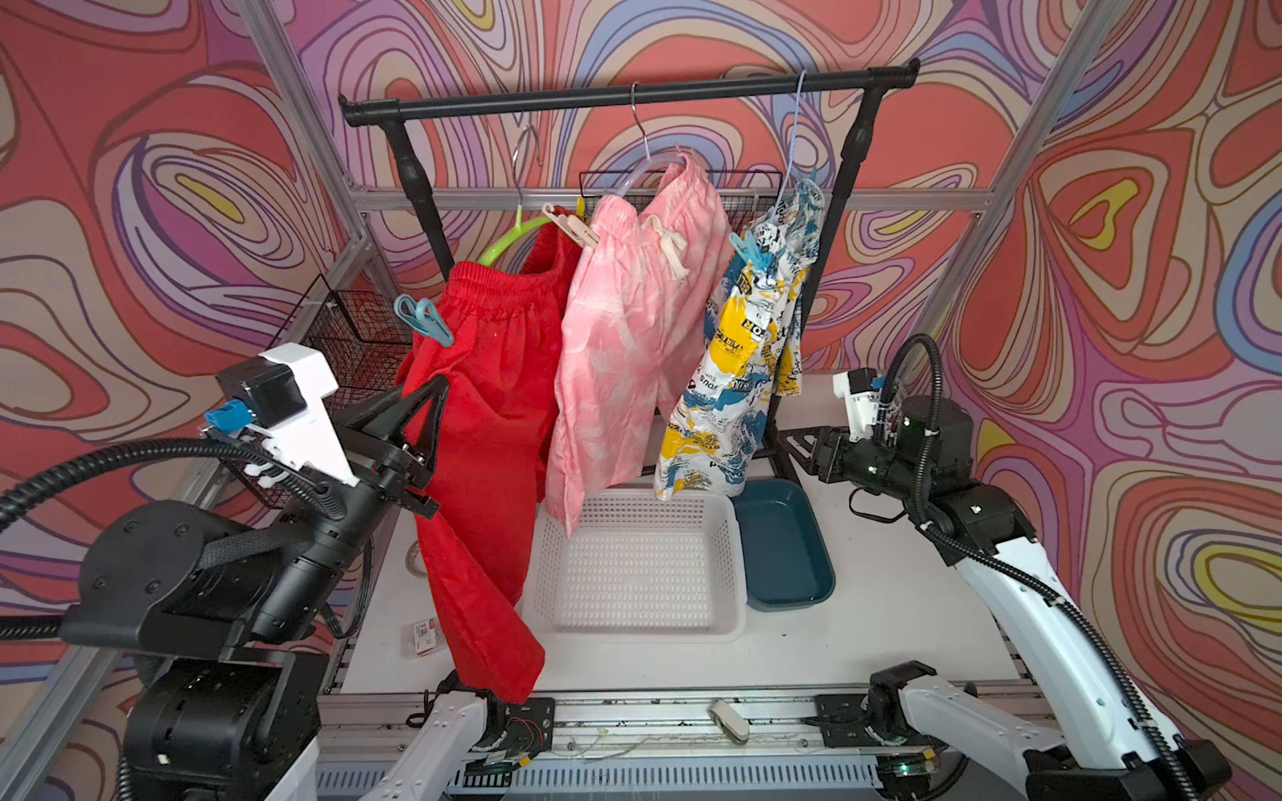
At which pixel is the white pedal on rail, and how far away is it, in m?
(721, 713), 0.740 m
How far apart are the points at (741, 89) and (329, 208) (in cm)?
74.0
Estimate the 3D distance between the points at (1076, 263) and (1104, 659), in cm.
62.3
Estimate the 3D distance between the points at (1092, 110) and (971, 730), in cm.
88.6
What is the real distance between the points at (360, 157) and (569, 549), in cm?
79.3
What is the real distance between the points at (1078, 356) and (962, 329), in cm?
30.6
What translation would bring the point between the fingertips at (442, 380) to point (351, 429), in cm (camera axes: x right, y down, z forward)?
-4.2, 4.0, -5.3
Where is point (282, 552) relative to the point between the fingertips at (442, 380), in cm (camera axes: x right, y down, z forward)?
-6.4, 11.7, -9.0
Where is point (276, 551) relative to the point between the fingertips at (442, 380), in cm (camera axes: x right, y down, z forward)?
-5.3, 11.1, -10.9
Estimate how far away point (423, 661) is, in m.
0.804
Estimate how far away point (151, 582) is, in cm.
23.2
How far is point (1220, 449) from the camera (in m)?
0.559
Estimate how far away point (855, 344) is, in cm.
120.6
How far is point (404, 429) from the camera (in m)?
0.353
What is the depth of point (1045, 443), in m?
0.807
